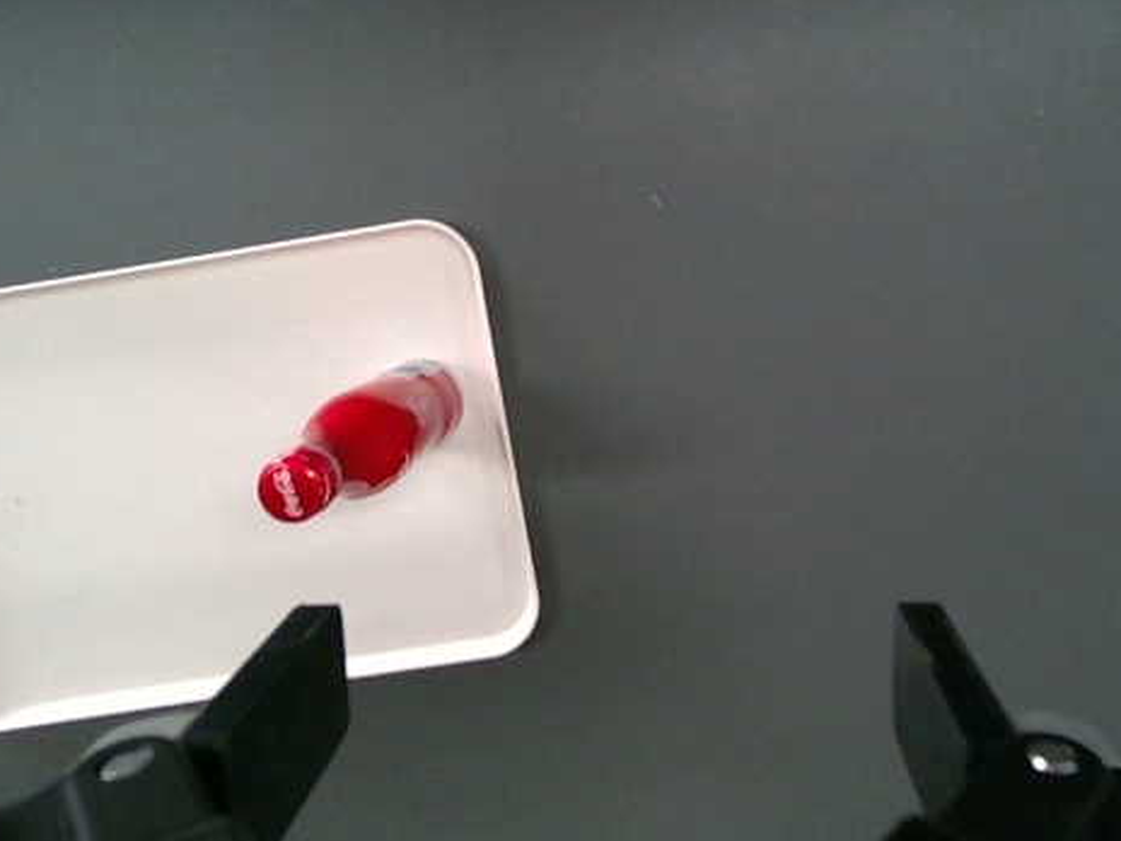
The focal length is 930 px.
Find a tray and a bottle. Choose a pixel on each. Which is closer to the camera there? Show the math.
Tray: at (85, 426), depth ≈ 56.4 cm
Bottle: at (363, 433), depth ≈ 43.5 cm
Depths: 43.5 < 56.4
Closer to the camera: bottle
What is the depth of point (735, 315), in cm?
56.0
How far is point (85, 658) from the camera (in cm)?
57.4
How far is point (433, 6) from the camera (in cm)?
54.7
